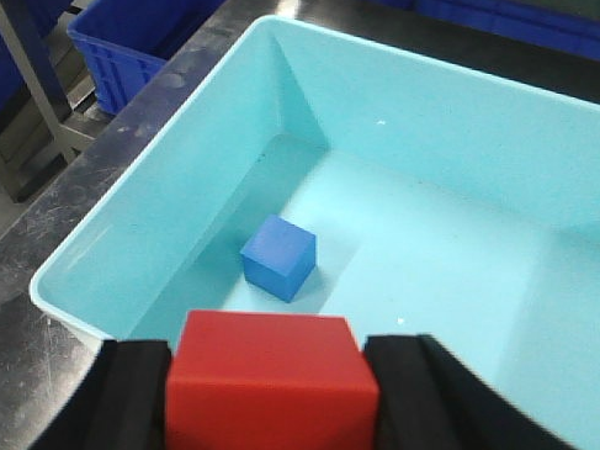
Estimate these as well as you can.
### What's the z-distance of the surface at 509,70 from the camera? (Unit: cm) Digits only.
51.2

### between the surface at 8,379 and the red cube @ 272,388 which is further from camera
surface at 8,379

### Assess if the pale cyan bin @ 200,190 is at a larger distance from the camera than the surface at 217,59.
no

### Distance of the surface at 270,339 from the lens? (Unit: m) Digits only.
0.112

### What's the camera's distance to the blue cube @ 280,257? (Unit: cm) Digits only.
36.3

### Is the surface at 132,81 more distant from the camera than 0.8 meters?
yes

